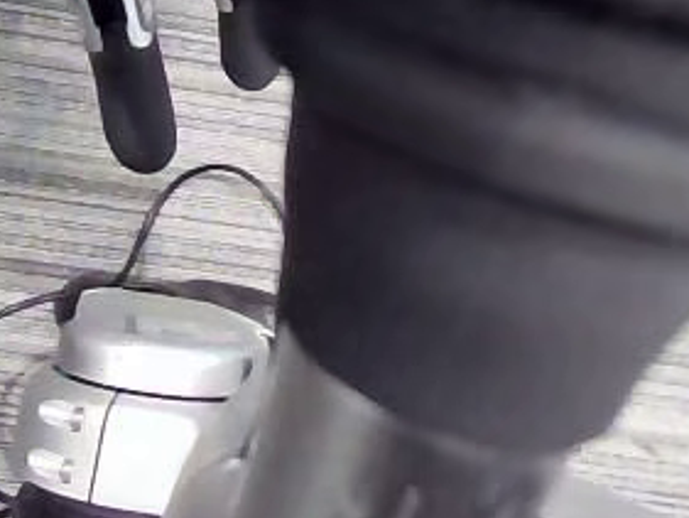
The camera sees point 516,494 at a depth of 7.9 cm.
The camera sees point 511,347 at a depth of 6.8 cm.
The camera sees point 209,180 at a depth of 58.4 cm.
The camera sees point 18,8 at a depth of 55.6 cm.
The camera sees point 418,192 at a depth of 6.3 cm.
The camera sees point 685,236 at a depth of 6.2 cm.
